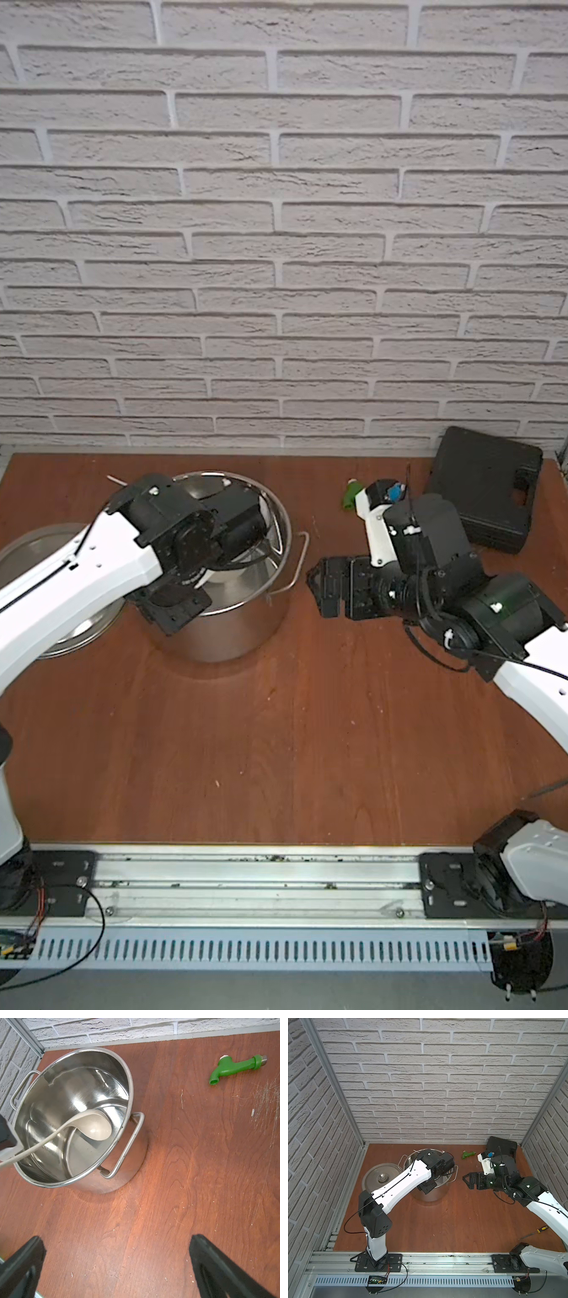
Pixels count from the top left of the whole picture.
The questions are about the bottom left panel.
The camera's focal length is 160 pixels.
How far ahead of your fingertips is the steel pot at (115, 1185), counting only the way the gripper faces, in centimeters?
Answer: approximately 23 cm
